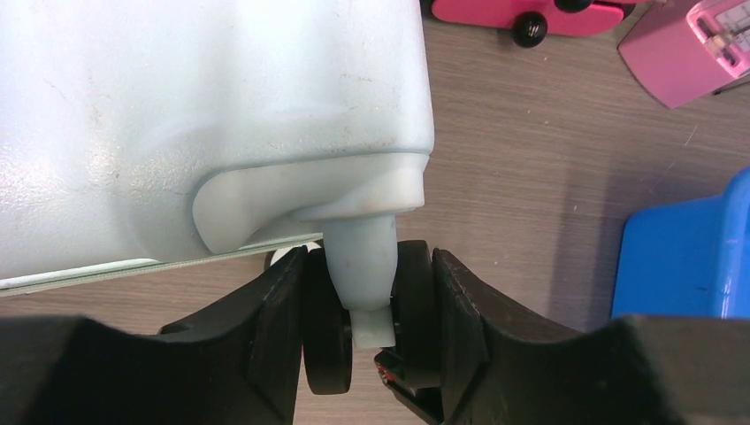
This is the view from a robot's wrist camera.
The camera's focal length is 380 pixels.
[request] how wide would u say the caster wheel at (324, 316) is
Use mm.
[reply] approx. 16 mm
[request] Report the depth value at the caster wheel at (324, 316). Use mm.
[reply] approx. 127 mm
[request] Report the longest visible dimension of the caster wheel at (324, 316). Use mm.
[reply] approx. 50 mm
